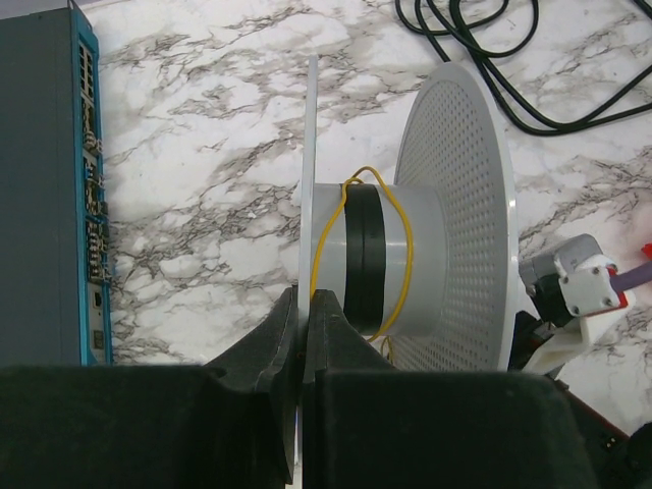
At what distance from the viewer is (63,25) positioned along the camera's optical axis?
0.41 metres

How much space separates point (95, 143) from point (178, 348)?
22.1 centimetres

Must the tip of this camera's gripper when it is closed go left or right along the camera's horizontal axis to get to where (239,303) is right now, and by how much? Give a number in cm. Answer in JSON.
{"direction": "left", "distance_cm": 7.6}

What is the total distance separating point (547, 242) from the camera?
382 millimetres

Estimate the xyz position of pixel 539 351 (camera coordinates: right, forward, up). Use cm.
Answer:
(11.1, 20.9, -5.4)

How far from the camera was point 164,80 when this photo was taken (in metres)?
0.44

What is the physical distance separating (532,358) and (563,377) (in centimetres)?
17.5

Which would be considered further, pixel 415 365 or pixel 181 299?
pixel 181 299

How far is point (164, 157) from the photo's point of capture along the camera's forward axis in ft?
1.36

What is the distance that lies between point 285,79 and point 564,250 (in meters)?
0.34

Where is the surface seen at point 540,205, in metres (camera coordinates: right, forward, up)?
(0.209, 0.391, 0.044)

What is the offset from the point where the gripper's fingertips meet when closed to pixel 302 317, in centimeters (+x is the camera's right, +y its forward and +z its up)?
(-0.1, -3.7, 0.0)

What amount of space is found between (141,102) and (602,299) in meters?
0.45

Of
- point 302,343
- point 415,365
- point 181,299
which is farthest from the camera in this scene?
point 181,299

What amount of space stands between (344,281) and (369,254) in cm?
1.6

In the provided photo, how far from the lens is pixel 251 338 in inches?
3.72

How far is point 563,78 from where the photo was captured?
0.43m

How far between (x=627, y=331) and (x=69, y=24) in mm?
621

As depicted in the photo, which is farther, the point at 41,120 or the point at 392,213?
the point at 41,120

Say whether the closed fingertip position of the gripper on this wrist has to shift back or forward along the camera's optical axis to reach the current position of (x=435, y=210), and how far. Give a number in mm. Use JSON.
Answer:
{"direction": "forward", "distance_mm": 35}

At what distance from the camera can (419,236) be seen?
0.589 feet

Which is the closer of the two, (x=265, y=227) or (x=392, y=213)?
(x=392, y=213)

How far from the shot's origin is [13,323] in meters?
0.33

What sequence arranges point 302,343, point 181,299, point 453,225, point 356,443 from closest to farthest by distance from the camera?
point 356,443, point 302,343, point 453,225, point 181,299

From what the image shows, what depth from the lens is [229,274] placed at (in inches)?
14.94

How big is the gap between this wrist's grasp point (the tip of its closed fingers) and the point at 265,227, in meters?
0.25

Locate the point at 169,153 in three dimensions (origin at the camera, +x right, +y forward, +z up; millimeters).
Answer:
(-166, 415, 100)
